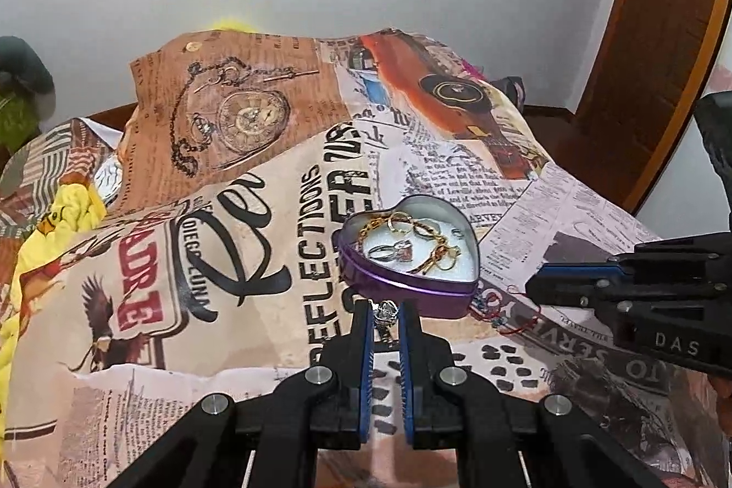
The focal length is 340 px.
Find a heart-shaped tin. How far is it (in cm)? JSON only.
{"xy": [415, 289], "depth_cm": 21.1}
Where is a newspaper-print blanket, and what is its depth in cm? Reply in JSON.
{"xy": [233, 256], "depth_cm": 26.0}
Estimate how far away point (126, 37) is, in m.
0.898
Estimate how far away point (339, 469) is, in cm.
13.3
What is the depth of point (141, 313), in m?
0.196
